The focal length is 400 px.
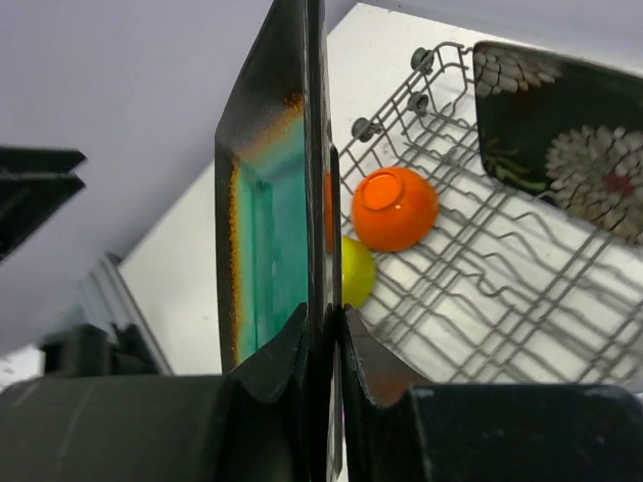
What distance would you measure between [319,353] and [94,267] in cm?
83.5

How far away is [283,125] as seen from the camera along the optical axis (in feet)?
0.488

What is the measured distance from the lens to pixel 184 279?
0.676 meters

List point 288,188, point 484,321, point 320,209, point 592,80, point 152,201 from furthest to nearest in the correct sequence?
point 152,201 > point 484,321 > point 592,80 > point 288,188 > point 320,209

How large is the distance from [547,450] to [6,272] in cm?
89.8

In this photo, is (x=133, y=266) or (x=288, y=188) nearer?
(x=288, y=188)

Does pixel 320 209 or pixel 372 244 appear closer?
pixel 320 209

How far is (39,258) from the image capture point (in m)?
0.737

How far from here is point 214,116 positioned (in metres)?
0.794

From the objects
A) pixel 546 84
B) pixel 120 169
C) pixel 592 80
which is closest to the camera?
pixel 592 80

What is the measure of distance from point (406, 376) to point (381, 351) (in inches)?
0.57

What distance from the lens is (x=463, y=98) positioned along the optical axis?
0.562 m

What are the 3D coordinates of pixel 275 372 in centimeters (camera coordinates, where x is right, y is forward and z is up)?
(-0.9, 8.1, -2.7)

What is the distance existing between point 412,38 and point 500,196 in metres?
0.345

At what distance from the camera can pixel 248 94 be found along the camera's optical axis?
177 millimetres

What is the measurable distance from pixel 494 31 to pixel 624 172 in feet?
1.154

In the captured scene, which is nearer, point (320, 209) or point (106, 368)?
point (320, 209)

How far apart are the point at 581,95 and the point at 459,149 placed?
0.212 meters

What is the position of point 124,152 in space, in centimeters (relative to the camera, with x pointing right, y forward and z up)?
(-35.4, 72.7, 15.9)

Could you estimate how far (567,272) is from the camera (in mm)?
407

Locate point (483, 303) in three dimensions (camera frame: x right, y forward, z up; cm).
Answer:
(17.7, 43.5, -6.9)

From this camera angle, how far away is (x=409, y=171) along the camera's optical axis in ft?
1.624

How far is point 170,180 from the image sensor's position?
0.810 metres
